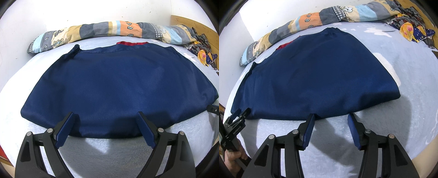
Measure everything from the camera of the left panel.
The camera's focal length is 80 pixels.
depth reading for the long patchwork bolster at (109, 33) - 54.1cm
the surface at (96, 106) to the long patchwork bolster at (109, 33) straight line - 61.9cm
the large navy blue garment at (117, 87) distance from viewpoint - 14.2cm
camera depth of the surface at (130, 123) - 10.3cm
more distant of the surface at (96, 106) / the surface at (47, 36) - the surface at (47, 36)
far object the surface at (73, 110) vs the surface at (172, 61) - the surface at (172, 61)
